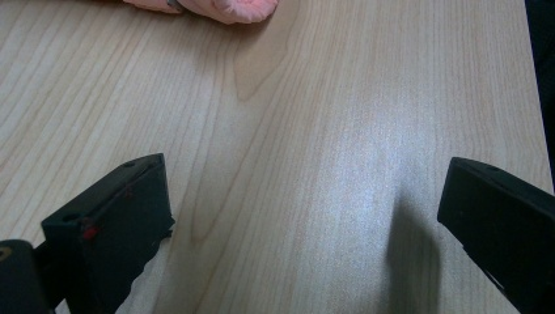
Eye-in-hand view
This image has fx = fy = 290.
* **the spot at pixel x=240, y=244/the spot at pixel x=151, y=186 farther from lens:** spot at pixel x=240, y=244
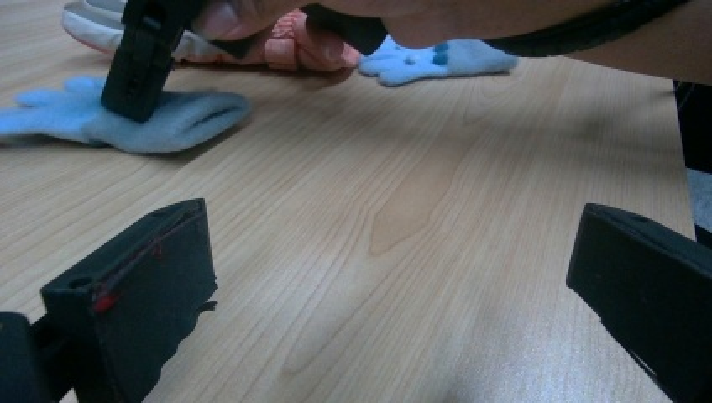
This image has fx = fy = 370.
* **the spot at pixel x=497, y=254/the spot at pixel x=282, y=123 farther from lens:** spot at pixel x=282, y=123
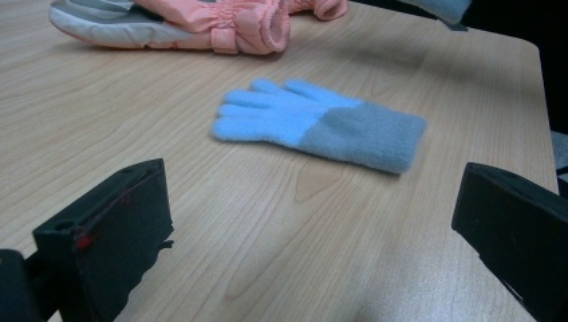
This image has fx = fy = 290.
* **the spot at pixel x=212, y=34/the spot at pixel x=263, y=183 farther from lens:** spot at pixel x=212, y=34
